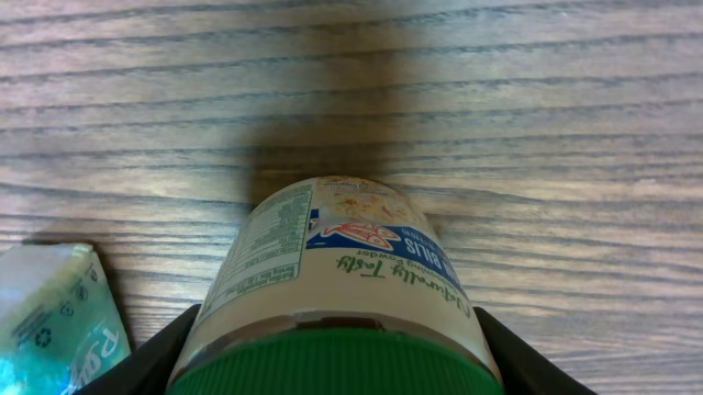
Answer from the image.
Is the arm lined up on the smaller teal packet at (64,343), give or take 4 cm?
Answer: No.
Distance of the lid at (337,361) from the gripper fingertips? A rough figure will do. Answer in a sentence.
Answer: The separation between the fingertips and the lid at (337,361) measures 0.04 m.
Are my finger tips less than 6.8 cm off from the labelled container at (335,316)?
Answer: Yes.
